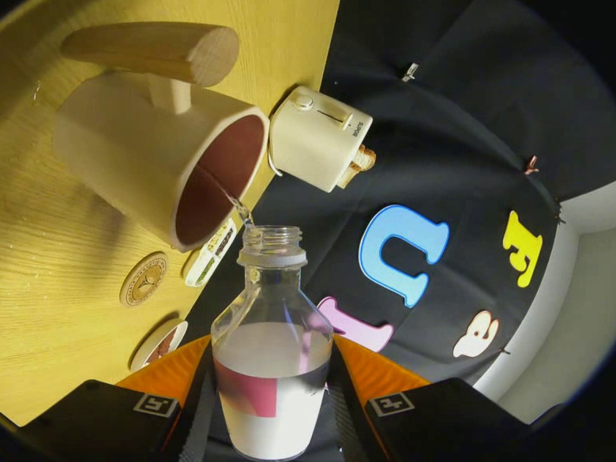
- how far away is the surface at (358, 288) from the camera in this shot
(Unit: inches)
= 29.1
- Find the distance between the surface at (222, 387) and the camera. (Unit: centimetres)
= 10.4
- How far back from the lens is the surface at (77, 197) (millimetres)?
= 132
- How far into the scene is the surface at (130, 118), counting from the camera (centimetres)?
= 8.0
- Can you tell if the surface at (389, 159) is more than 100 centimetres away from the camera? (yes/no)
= no
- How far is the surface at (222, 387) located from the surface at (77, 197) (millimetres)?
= 176
